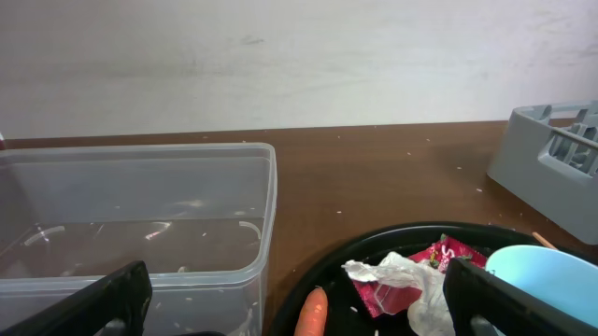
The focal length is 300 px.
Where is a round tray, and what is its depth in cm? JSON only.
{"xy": [405, 238], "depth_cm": 32.8}
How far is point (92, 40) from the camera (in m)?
0.52
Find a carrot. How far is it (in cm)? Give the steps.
Location: (314, 311)
Edge pixels: (300, 310), (326, 314)
Size in the image = √((326 - 300)² + (314 - 310)²) = 26 px
Actual size ≈ 2.1 cm
Depth = focal length × actual size / size in the image = 300 × 2.1 / 26 = 24.2 cm
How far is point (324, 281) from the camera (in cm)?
28.4
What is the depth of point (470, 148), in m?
0.53
